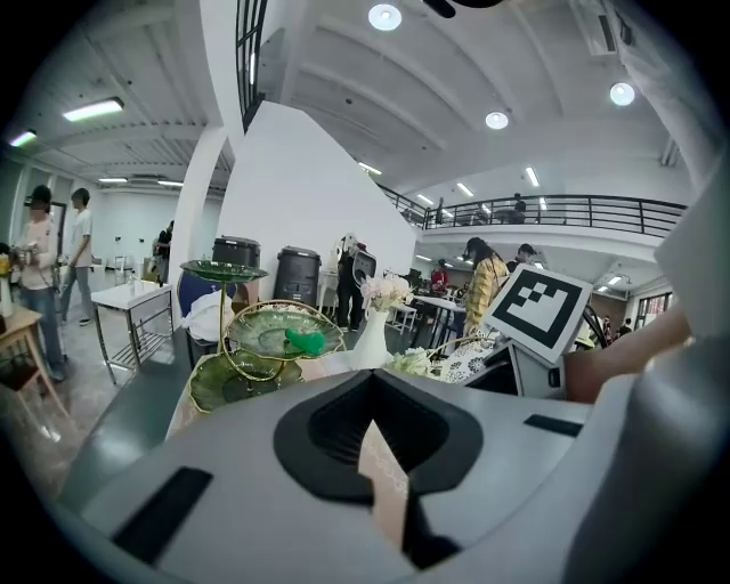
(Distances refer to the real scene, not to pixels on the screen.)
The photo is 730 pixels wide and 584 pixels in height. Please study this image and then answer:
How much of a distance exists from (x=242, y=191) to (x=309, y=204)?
43.51 inches

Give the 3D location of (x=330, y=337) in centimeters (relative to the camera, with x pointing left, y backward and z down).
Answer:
(7.2, -31.6, 9.3)

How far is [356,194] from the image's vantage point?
9.928 feet

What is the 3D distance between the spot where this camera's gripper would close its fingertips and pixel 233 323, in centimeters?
27.3

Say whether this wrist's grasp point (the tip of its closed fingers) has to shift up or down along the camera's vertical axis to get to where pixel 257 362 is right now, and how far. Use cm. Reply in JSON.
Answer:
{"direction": "down", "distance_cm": 13.8}

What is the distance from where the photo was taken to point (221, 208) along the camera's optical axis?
1996mm

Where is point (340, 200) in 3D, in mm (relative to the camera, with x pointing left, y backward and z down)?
(498, -2898, -1593)

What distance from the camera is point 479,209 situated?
4477 mm

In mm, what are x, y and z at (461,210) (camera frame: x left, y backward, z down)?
(-3012, -4887, -2508)

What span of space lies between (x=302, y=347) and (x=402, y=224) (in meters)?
3.836

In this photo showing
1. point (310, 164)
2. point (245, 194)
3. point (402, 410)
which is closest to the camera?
point (402, 410)

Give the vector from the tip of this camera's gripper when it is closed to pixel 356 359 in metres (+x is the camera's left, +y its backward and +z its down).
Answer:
(0.040, -0.352, 0.149)

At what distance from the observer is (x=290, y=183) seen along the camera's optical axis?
7.926ft

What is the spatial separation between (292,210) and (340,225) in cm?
86.9

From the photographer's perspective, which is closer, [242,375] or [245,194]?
[242,375]

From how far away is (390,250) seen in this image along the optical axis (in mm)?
3624

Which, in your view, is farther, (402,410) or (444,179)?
(444,179)

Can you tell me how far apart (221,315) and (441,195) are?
24.342 feet

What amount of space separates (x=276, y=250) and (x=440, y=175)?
19.214 ft

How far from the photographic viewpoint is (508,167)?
11.963 feet

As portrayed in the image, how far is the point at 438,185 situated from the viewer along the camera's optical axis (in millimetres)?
5489

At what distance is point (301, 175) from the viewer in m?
2.474

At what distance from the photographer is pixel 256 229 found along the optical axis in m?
2.302

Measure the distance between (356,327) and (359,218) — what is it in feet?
6.669

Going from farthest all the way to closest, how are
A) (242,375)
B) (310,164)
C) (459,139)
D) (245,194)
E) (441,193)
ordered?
1. (441,193)
2. (459,139)
3. (310,164)
4. (245,194)
5. (242,375)

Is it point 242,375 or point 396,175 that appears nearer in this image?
point 242,375

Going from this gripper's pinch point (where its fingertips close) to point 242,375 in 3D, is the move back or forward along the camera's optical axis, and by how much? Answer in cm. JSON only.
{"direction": "forward", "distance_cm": 21.2}
